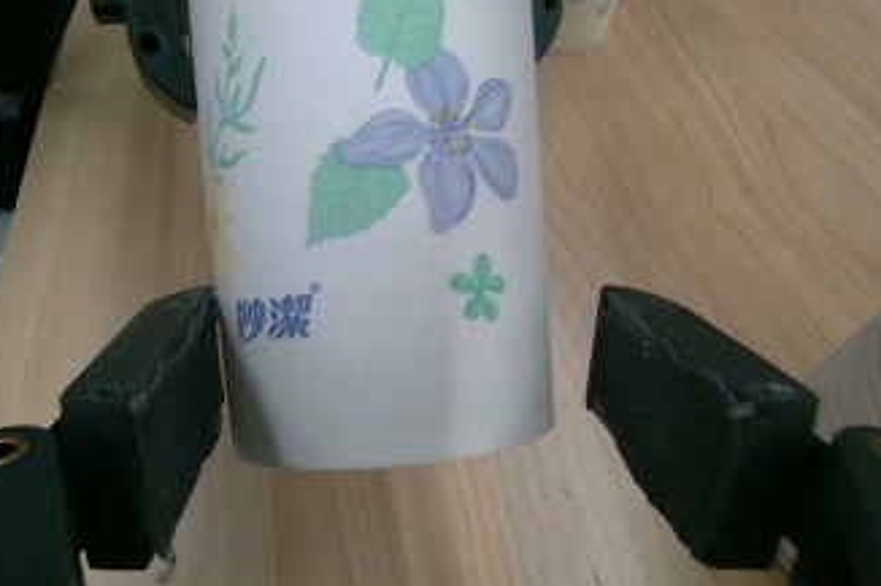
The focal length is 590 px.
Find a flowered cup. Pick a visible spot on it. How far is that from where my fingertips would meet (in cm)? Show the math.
Where the fingertips would meet: pixel (404, 339), depth ≈ 11.2 cm
Flowered cup: pixel (368, 103), depth ≈ 7.4 cm
Ahead = object depth − fingertip depth = 7.4 − 11.2 = -3.8 cm
Right of the fingertips ≈ -0.7 cm
Down from the fingertips ≈ -3.2 cm
Straight-line distance = √(ahead² + right² + down²) = √((-3.8)² + (-0.7)² + (-3.2)²) = 5.0 cm
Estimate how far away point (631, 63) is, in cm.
29.1
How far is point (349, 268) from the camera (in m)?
0.09
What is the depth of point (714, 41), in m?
0.29
